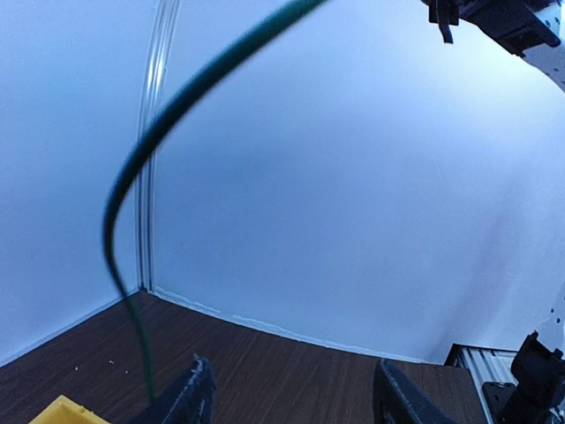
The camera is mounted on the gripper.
1. Work out where to send the fingers, relative to themselves, to reach the yellow divided tray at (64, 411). Use cm.
22.5 cm to the left, 16.4 cm down and 3.4 cm forward
